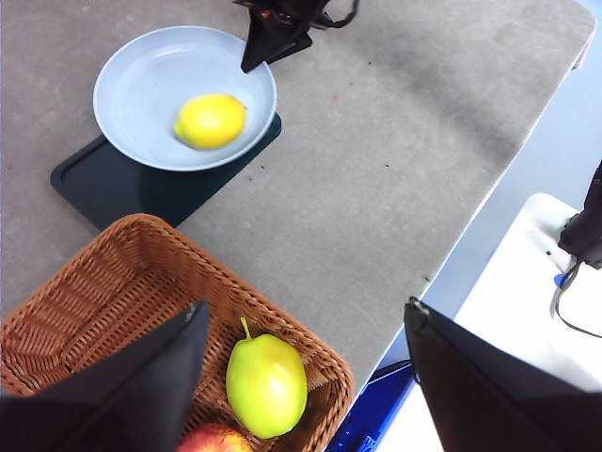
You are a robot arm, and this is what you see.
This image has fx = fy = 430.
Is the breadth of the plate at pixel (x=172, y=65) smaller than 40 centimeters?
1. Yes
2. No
1
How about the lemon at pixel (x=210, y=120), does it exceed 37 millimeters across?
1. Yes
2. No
1
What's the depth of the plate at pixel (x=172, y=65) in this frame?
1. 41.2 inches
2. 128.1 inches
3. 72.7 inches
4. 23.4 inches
4
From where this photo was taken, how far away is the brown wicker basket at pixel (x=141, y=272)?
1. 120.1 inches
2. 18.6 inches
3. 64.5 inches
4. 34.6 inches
2
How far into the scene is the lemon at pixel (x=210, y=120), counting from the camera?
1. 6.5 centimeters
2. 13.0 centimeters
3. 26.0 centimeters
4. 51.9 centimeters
4
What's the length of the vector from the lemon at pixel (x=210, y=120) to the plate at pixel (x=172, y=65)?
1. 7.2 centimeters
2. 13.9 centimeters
2
